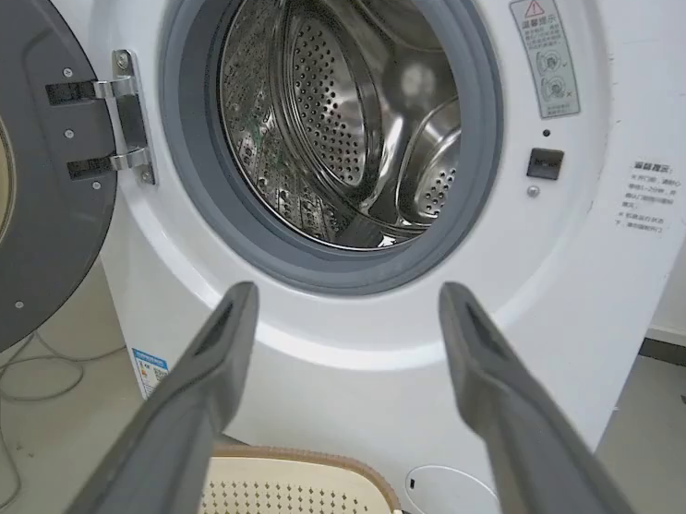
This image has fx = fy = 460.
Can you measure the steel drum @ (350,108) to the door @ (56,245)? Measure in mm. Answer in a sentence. The distance of the steel drum @ (350,108) from the door @ (56,245) is about 498 mm.
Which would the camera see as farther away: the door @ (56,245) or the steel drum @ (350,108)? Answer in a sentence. Comparing how far the door @ (56,245) and the steel drum @ (350,108) are from the camera, the farther is the steel drum.
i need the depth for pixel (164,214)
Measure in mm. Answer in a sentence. Measured from the camera, pixel (164,214) is 535 mm away.
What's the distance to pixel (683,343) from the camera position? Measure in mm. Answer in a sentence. In camera coordinates, pixel (683,343) has a depth of 821 mm.
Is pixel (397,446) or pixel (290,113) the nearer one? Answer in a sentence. Between pixel (397,446) and pixel (290,113), the one more in the foreground is pixel (397,446).
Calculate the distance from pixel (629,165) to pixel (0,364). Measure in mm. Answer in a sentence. The distance of pixel (629,165) from pixel (0,364) is about 1041 mm.
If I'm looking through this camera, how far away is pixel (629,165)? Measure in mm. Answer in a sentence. The image puts pixel (629,165) at a depth of 299 mm.
